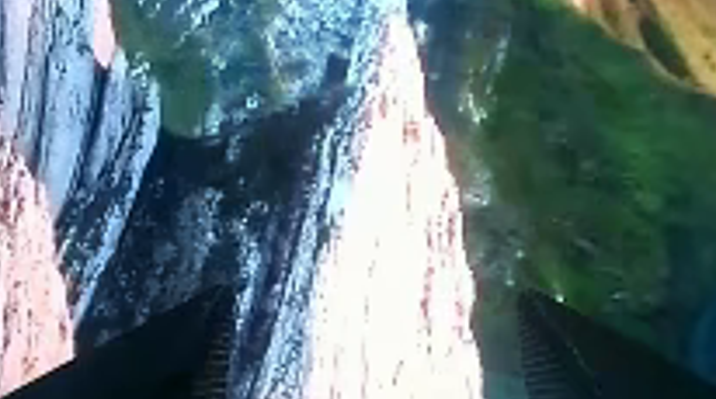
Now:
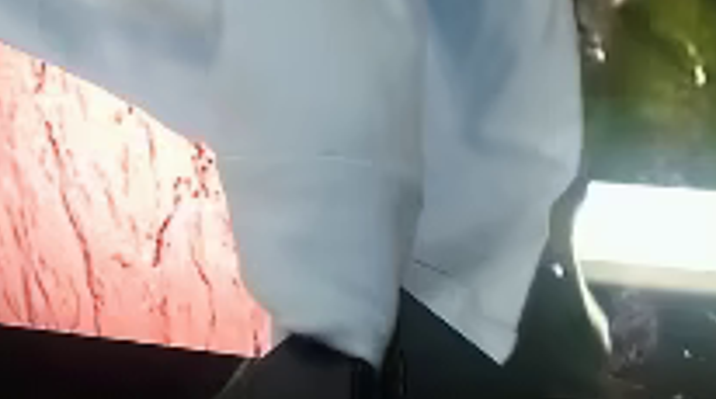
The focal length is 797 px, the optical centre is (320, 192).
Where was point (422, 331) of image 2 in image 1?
on the gripper
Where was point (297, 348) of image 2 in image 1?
on the gripper
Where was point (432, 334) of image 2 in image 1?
on the gripper
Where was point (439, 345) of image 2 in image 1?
on the gripper
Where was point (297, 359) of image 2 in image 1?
on the gripper
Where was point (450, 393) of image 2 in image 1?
on the gripper
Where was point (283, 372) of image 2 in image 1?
on the gripper
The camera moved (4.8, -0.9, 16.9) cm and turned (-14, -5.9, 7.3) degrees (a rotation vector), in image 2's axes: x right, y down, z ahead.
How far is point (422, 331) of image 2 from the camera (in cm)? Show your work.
In image 1: it moves with the camera, so can't triangulate
Depth ≈ 13.9 cm
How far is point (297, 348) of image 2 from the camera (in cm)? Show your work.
In image 1: it moves with the camera, so can't triangulate
Depth ≈ 13.1 cm
